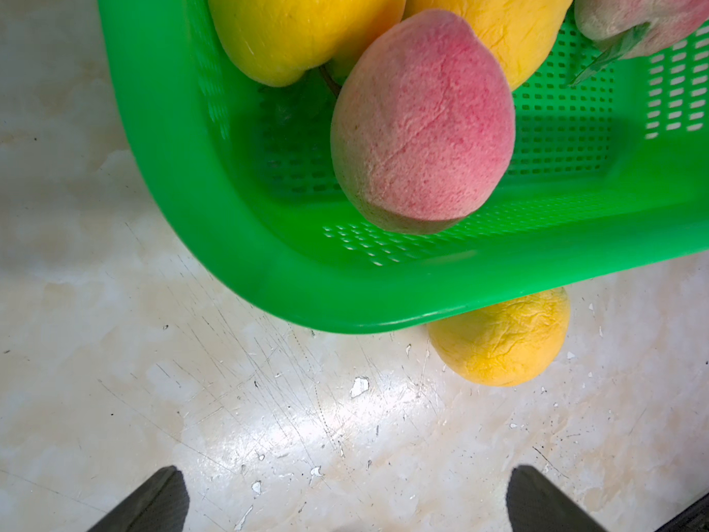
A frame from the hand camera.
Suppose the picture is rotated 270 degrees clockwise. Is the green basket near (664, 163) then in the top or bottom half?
Top.
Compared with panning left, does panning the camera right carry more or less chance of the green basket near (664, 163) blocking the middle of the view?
More.
